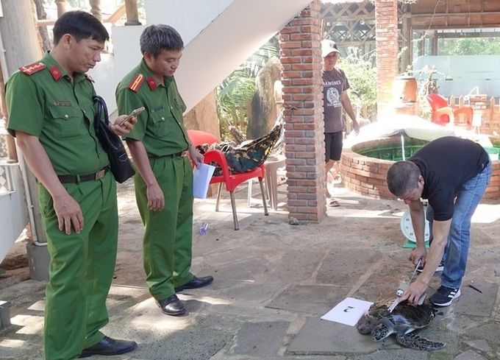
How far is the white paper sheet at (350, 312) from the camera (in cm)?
339.5
